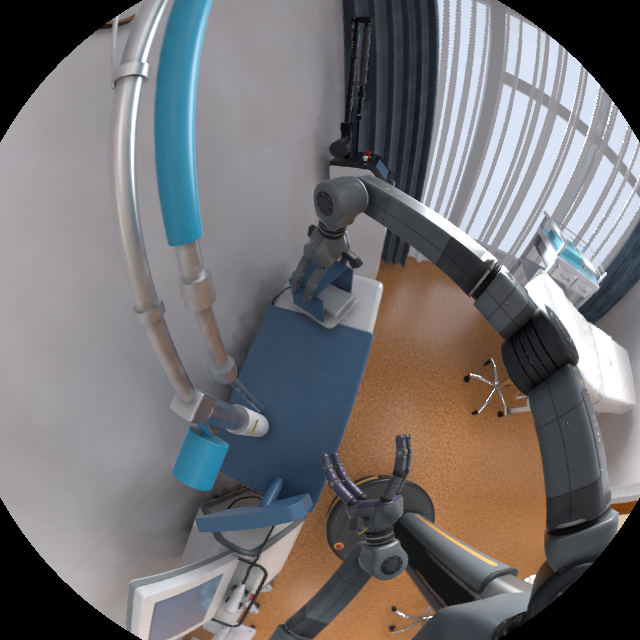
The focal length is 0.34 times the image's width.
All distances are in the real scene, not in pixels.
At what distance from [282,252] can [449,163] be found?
2.091 meters

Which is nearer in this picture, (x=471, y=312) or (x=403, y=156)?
(x=403, y=156)

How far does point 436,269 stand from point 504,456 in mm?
1816

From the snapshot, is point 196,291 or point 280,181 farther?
point 280,181

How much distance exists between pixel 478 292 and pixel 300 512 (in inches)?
19.39

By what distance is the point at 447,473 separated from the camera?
1.042 metres

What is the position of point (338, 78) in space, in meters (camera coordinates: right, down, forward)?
(0.107, -1.401, 0.718)

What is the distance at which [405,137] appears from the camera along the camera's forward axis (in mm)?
972

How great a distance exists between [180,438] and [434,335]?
1.733m

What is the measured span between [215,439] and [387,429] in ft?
3.987

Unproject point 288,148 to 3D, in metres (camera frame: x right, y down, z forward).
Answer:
(-0.119, -0.645, 0.649)

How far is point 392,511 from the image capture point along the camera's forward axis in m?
0.278

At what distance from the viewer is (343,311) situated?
65.6cm

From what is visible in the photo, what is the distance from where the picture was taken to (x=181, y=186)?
0.392 feet

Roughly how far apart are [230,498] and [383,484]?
754 mm

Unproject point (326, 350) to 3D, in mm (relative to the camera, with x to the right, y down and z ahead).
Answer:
(19, 89, 636)

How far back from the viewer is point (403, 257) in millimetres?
1878

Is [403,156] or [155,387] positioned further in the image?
[403,156]

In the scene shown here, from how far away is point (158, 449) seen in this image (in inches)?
16.61

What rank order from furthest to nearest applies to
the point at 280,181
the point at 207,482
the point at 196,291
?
the point at 280,181
the point at 207,482
the point at 196,291

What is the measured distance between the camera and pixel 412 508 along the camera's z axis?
779 millimetres

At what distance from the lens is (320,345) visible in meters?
0.644

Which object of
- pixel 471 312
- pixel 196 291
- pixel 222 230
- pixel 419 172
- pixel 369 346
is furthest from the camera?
pixel 471 312
